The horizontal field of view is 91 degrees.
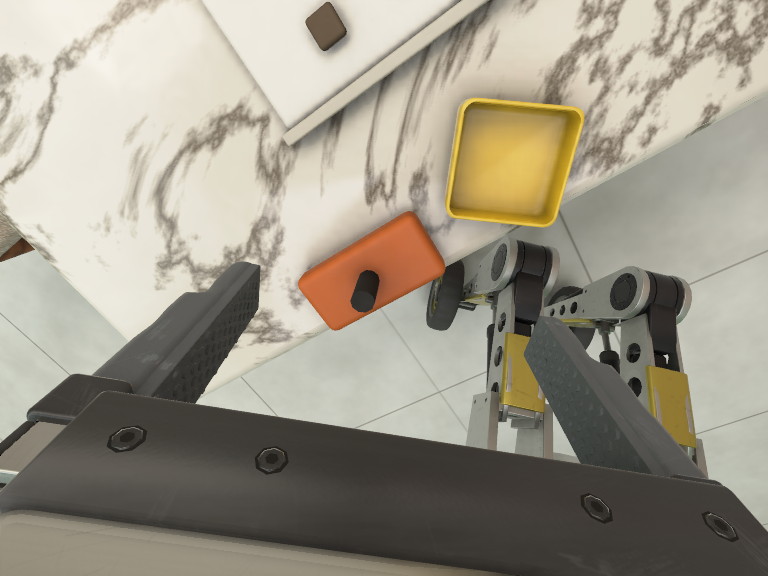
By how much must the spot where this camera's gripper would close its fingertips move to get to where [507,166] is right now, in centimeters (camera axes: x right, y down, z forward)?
(9.8, -11.2, 16.5)

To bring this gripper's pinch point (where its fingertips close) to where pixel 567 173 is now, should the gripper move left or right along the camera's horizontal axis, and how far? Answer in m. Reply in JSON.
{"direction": "right", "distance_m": 0.135}

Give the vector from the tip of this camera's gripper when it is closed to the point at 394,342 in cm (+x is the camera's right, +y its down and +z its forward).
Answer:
(3.0, 17.5, 112.8)

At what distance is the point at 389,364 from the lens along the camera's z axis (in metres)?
1.320

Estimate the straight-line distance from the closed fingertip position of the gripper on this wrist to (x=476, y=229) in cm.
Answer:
21.7

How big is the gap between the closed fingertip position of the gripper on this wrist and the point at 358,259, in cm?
19.0

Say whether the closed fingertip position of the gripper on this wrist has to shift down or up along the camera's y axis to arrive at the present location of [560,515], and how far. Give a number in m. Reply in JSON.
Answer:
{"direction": "down", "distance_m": 0.024}

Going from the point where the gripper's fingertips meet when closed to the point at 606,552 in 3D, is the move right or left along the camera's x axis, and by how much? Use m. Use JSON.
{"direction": "right", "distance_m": 0.025}

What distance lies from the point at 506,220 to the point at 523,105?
85 millimetres

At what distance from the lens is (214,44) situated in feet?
0.981

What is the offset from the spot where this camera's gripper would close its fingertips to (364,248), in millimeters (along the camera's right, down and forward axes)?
(-23, -44, 180)

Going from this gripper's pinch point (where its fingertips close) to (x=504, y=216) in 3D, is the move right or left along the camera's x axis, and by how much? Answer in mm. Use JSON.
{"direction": "right", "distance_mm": 97}

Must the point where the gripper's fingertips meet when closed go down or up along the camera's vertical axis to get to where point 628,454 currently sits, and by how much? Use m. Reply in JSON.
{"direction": "down", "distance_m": 0.032}

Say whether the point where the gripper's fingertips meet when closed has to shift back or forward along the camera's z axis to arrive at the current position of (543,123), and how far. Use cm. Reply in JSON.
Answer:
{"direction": "forward", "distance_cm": 14.9}

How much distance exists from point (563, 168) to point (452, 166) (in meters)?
0.087

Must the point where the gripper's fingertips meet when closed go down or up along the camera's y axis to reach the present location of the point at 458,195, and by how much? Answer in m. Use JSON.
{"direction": "up", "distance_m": 0.090}

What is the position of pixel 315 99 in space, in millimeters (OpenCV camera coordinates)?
(-55, -150, 301)

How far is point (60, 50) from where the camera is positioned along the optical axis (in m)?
0.310

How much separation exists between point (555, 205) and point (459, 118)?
10.4cm

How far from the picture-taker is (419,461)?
0.198ft
